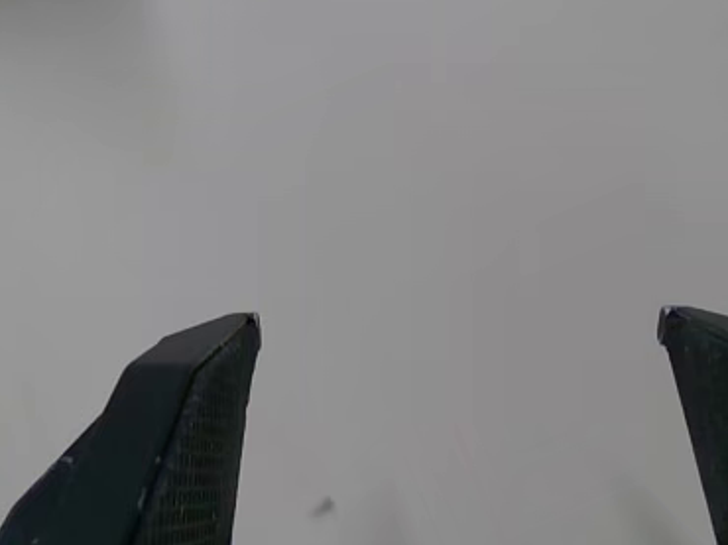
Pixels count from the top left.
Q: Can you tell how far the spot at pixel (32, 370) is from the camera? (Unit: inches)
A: 8.2 inches.
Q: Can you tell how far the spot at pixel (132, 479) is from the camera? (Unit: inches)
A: 2.5 inches.
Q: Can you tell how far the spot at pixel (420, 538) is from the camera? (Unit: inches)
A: 6.7 inches.
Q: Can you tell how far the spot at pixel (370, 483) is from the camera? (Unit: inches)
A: 7.1 inches.
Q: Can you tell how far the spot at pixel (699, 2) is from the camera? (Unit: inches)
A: 11.7 inches.
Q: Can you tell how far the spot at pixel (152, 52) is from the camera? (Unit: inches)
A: 11.4 inches.
